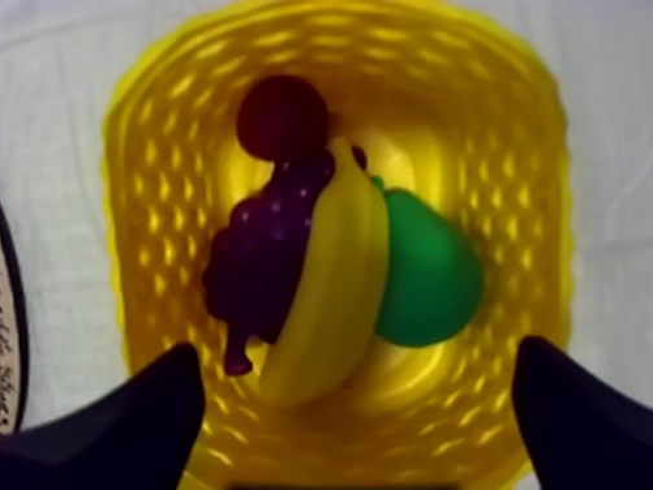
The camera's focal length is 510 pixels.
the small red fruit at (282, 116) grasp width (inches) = 1.8
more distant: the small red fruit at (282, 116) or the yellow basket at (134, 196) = small red fruit
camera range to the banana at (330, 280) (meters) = 0.210
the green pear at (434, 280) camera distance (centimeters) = 23.9
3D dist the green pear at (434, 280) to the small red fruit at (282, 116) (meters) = 0.106
